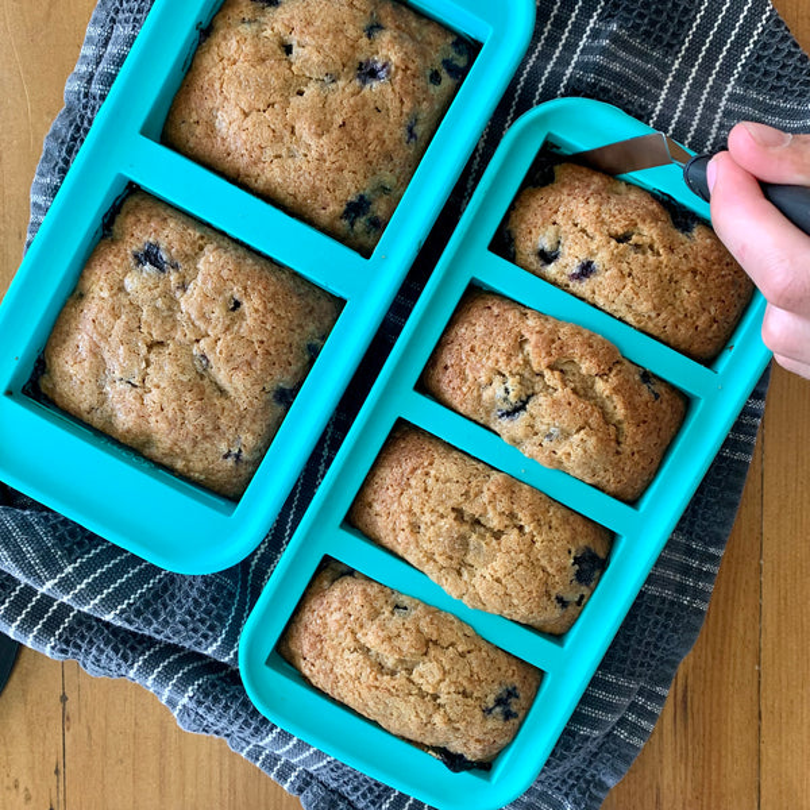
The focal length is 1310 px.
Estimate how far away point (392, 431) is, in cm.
55.9
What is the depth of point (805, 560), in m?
0.622
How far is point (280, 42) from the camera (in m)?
0.536
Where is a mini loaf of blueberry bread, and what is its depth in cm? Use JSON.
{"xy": [184, 346], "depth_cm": 54.5}
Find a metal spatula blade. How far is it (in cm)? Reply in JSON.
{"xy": [635, 154], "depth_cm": 53.9}
